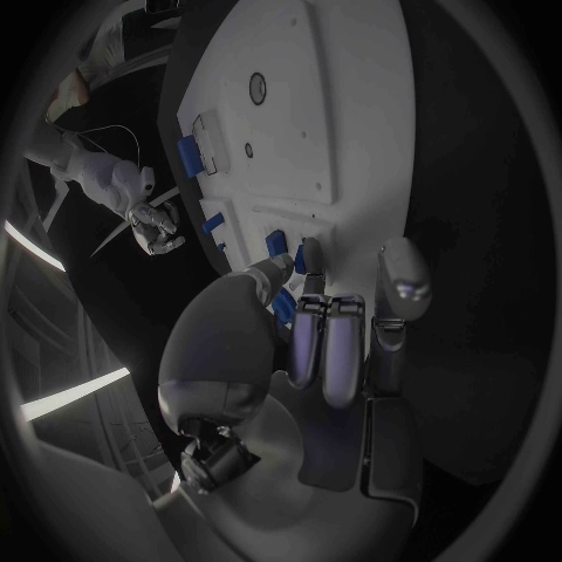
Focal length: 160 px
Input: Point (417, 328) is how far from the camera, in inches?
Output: 4.4
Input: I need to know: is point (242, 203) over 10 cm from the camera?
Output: yes
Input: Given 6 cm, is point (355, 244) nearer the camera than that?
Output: no
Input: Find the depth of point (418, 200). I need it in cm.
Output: 6.9
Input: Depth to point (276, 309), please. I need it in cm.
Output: 26.0
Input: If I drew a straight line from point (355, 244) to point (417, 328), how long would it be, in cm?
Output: 8.7
